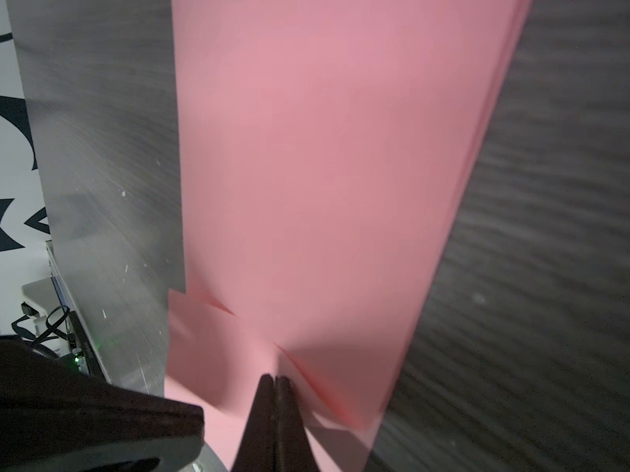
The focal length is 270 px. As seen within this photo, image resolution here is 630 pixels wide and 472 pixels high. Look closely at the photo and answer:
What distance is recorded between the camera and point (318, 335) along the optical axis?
0.079 meters

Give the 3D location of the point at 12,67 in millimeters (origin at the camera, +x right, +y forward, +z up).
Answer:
(-495, 373, 261)

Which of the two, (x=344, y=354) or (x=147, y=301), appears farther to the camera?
(x=147, y=301)

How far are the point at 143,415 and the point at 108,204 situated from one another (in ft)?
0.524

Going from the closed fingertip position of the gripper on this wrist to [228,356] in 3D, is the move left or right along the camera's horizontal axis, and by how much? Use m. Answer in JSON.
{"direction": "left", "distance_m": 0.025}

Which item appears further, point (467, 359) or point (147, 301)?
point (147, 301)

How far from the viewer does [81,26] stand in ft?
0.492

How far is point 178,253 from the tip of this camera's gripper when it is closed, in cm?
7.8

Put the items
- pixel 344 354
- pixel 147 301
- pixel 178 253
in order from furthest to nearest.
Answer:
pixel 147 301 → pixel 178 253 → pixel 344 354

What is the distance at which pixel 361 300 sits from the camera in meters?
0.069

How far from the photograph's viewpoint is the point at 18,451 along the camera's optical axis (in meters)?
0.061

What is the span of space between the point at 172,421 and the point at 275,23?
12.1 cm

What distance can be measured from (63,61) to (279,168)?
257 millimetres

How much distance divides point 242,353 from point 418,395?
2.67 inches

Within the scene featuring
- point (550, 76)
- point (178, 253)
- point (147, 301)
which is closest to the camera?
point (550, 76)

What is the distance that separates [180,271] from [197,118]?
7.3 centimetres

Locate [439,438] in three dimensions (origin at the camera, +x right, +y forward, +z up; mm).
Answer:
(28, 64, -43)

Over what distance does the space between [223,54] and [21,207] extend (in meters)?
0.650

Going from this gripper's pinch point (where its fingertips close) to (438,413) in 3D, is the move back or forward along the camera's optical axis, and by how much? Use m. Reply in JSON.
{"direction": "back", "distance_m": 0.030}

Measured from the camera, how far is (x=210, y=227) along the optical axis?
100 millimetres

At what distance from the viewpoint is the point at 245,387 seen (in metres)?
0.107

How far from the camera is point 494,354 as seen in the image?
55 mm

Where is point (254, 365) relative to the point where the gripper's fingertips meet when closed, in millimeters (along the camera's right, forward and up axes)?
(-11, 8, 4)

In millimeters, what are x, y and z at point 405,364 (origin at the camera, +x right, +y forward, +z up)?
(21, 66, -29)

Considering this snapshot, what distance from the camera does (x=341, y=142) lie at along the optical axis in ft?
0.203

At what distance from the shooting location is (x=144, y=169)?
0.132m

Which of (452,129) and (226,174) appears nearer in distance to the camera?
(452,129)
